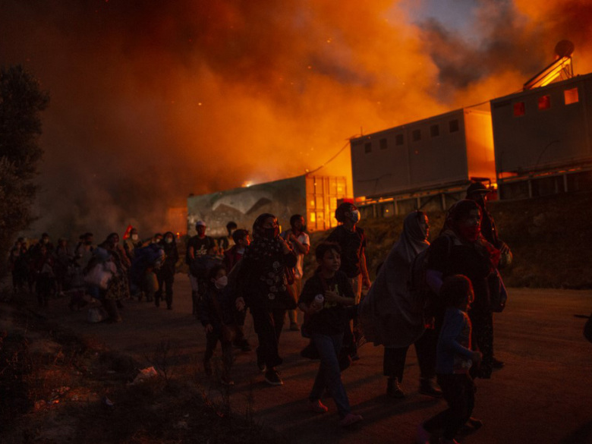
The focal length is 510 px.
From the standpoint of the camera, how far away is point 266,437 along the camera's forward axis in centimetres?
389

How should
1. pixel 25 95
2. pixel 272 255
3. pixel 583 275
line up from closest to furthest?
pixel 272 255 → pixel 25 95 → pixel 583 275

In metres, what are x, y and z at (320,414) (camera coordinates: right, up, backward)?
(0.21, -1.68, -4.45)

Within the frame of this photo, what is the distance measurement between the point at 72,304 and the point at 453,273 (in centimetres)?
1191

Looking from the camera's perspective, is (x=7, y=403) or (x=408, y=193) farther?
(x=408, y=193)

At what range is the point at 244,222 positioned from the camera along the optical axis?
37.4 metres

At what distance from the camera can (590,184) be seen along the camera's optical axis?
68.1 ft

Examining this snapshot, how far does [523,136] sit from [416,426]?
2176cm

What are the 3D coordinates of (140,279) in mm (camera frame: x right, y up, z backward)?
(-4132, -1527, -13461)

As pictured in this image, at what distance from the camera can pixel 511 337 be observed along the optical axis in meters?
7.23

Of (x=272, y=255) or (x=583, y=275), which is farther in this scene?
(x=583, y=275)

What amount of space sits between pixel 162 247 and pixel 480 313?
10961mm

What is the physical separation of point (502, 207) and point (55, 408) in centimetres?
2044

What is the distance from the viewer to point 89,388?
211 inches

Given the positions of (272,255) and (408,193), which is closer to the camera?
(272,255)

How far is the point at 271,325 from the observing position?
18.2 feet

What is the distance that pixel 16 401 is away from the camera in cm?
467

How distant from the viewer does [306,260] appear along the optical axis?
78.7ft

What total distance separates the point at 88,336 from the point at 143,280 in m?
4.88

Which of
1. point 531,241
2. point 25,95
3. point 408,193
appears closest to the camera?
point 25,95

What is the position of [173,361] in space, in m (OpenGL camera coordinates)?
(-1.60, -1.82, -6.64)

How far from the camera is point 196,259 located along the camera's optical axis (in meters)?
6.82

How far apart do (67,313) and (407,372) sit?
9.73m
